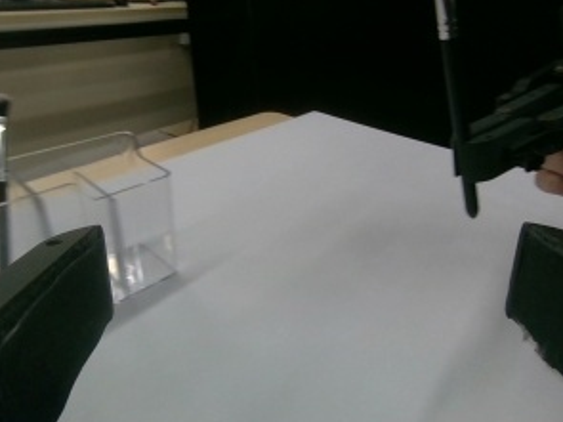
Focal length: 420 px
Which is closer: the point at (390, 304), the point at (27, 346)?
the point at (27, 346)
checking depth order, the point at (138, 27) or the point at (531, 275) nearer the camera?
the point at (531, 275)
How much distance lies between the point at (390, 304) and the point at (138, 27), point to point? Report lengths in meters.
1.161 m
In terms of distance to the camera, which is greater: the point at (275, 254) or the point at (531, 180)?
the point at (531, 180)
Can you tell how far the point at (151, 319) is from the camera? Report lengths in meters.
0.278 m
